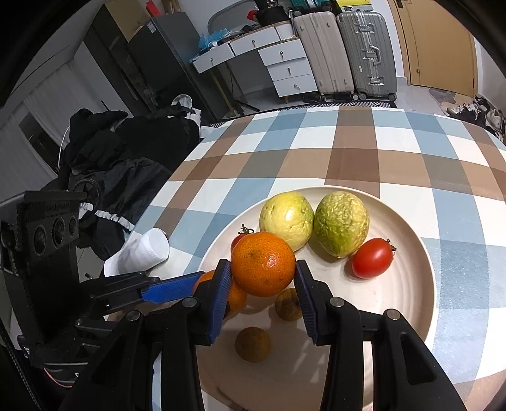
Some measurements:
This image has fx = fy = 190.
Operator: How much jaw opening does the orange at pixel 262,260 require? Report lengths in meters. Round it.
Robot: 0.04
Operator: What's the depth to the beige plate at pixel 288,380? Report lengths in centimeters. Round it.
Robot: 11
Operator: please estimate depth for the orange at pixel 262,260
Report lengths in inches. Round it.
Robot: 4
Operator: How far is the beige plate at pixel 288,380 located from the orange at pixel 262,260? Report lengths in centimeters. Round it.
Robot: 10
